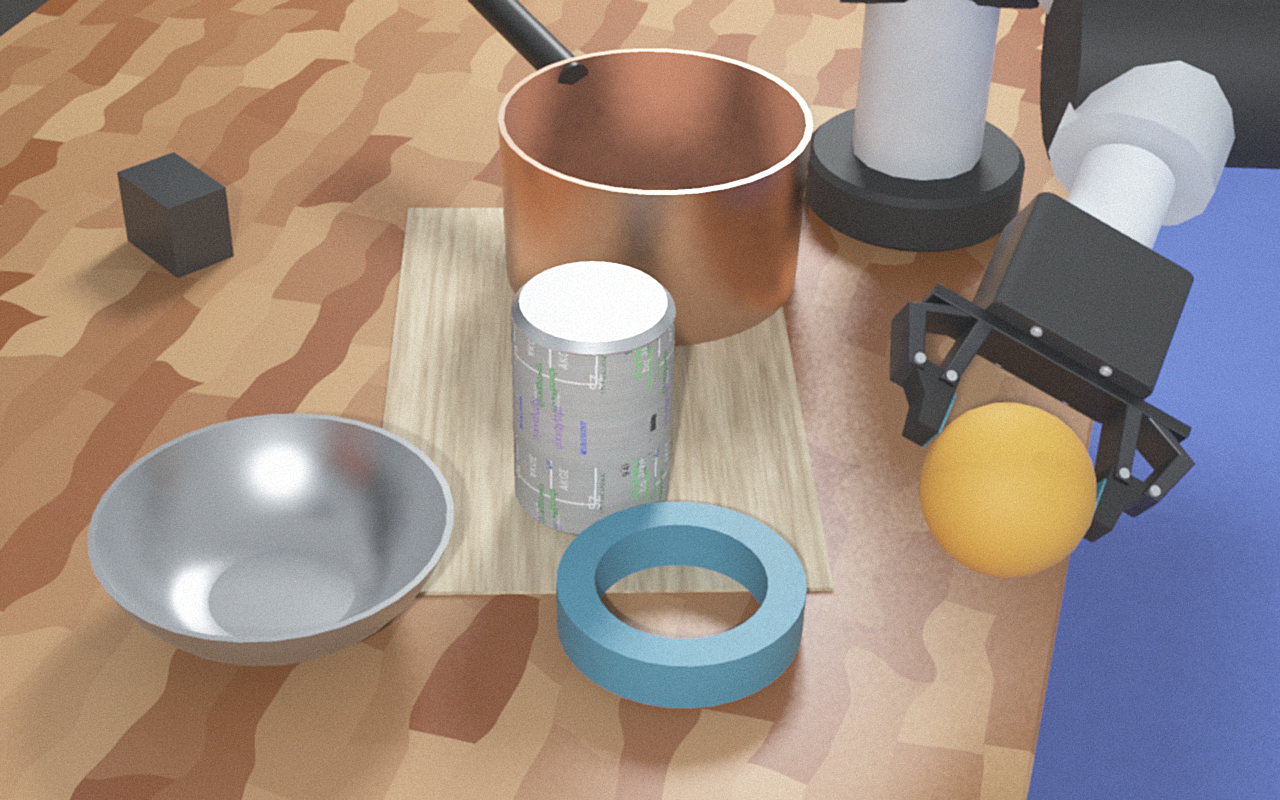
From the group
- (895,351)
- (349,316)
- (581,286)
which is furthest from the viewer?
(349,316)

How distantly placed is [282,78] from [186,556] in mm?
509

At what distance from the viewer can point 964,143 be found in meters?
1.12

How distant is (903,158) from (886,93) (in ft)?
0.13

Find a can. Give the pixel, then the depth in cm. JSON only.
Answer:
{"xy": [591, 393], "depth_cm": 85.0}

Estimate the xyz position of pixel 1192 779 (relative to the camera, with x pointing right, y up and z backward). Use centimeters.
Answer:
(54.6, -37.5, -190.9)

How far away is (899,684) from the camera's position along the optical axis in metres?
0.83

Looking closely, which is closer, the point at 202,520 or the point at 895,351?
the point at 895,351

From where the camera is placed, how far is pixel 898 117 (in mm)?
1103

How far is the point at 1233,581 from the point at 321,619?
1537mm

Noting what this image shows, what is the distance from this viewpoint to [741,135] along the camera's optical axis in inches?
44.15

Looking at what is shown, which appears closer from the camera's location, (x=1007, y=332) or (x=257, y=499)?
(x=1007, y=332)

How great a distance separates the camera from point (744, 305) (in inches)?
40.83

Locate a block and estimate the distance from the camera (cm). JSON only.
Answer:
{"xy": [176, 214], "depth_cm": 106.4}

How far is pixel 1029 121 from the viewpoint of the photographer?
1261 millimetres

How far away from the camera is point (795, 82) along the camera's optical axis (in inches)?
51.22

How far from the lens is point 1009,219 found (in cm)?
113.9

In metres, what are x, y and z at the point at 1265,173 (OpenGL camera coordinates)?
(0.949, 0.344, -2.930)

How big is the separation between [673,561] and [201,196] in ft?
1.21
